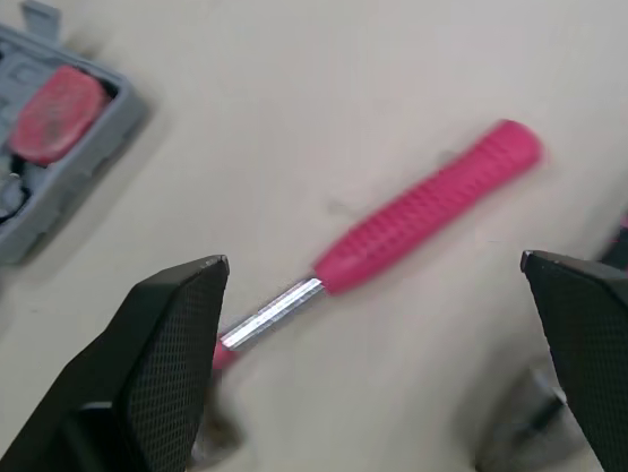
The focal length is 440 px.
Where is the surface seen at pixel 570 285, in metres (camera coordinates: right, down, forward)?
(0.048, 0.009, 0.081)

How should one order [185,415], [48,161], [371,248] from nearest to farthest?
[185,415] → [371,248] → [48,161]

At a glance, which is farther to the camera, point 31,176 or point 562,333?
point 31,176

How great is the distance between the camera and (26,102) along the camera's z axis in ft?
0.87

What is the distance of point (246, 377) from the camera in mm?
181

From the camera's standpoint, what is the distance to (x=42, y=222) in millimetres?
227

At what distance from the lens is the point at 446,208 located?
170 mm

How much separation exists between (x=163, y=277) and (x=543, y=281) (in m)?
0.08

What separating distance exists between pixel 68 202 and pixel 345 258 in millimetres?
157

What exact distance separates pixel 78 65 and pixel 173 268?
0.727 feet

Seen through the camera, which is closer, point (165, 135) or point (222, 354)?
point (222, 354)

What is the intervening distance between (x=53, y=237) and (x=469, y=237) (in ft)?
0.68

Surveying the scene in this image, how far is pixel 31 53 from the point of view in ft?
0.92

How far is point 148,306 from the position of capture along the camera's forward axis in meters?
0.07

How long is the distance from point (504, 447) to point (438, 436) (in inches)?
0.85

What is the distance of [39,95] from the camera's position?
0.804 ft

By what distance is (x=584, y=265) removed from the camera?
83 mm

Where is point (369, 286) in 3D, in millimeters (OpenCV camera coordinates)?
(23, 21, 181)

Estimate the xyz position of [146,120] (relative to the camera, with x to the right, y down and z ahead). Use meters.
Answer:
(-0.095, -0.066, 0.254)

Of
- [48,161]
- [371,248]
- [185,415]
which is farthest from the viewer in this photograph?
[48,161]

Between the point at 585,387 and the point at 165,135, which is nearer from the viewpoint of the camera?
the point at 585,387

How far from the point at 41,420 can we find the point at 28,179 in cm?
22.4

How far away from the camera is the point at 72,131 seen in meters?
0.23
